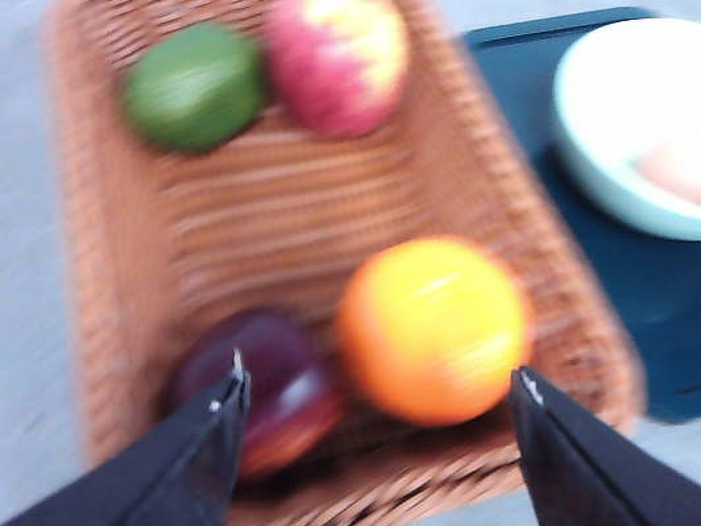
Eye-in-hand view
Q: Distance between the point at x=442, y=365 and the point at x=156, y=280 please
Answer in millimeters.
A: Somewhere around 137 mm.
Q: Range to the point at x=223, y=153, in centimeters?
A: I'd estimate 33.7 cm.
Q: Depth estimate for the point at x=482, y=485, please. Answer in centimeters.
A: The depth is 20.4 cm.
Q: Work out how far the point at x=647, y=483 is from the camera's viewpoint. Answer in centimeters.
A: 8.1 cm, roughly.
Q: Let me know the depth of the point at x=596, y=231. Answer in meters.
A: The camera is 0.332 m from the point at x=596, y=231.
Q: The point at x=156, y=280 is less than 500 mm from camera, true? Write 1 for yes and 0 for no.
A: 1
